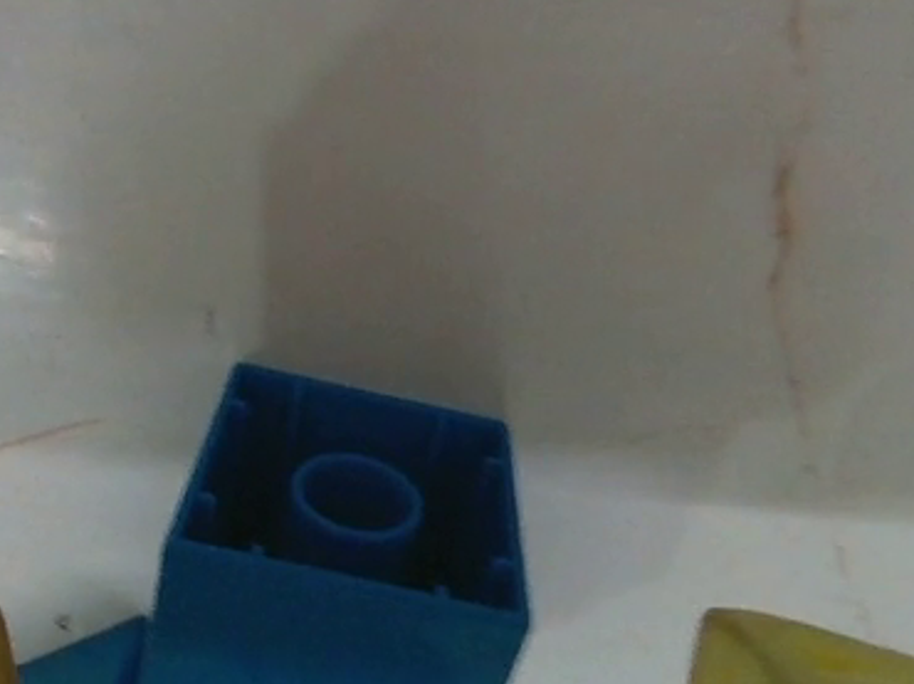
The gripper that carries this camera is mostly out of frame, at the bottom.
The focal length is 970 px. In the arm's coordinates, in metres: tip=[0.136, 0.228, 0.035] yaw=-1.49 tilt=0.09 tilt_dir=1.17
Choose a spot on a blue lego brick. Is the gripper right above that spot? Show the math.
Blue lego brick: pixel (337, 635)
Spot straight below the gripper: (355, 655)
Error right in the picture ≈ 0.000 m
Error up in the picture ≈ 0.009 m
Picture right, in the arm's axes = (cos(yaw), sin(yaw)) = (cos(-1.49), sin(-1.49)) = (0.081, -0.997)
Picture up, in the arm's axes = (-sin(yaw), cos(yaw)) = (0.997, 0.081)
Move = error right × picture right + error up × picture up = 0.000 × (0.081, -0.997) + 0.009 × (0.997, 0.081) = (0.009, 0.001) m
New position = tip + move = (0.136, 0.228) + (0.009, 0.001) = (0.145, 0.229) m
Length of the move = √(0.009² + 0.001²) = 0.009 m
Lined up (within 0.02 m)? 0.009 < 0.02, so yes
